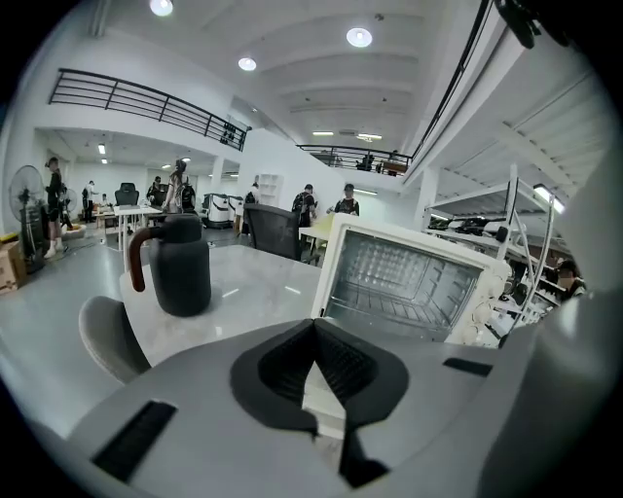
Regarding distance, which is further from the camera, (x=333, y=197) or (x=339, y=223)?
(x=333, y=197)

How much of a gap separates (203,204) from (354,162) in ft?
16.934

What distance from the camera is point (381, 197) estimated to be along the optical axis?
492.9cm

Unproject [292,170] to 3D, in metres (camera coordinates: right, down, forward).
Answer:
(-0.562, -2.219, 3.897)

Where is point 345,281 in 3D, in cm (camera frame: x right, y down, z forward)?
(12.4, 12.7, 54.2)

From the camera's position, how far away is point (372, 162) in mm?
4590

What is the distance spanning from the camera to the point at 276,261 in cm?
71.1

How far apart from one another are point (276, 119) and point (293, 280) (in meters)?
6.954

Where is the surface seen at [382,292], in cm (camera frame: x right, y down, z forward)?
(25.9, 16.4, 50.3)

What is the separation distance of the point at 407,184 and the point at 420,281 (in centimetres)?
449.9

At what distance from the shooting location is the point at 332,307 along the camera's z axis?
1.163 feet

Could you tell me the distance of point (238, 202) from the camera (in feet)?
13.551

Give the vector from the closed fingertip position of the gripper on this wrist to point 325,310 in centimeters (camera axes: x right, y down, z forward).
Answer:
(2.3, 9.2, 21.5)

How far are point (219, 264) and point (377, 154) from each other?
19.430 ft

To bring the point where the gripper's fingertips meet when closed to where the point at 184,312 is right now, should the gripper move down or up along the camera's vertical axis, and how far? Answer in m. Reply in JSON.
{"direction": "down", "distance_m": 0.088}

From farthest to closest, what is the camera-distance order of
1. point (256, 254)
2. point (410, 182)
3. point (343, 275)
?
point (410, 182) > point (256, 254) > point (343, 275)

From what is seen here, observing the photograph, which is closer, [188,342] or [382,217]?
[188,342]

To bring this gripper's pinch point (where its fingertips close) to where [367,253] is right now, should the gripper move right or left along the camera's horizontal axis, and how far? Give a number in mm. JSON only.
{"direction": "right", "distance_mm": 187}

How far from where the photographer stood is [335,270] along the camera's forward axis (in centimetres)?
29.3

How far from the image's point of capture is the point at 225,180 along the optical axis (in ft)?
15.228

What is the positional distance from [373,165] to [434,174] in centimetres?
287.3

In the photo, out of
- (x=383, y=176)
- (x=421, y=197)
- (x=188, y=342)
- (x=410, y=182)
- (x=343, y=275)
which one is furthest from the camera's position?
(x=383, y=176)

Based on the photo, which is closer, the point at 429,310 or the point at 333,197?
the point at 429,310

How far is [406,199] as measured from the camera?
182.23 inches

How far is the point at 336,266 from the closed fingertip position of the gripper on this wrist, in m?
0.188

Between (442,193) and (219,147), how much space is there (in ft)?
22.703

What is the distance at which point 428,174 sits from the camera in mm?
2203
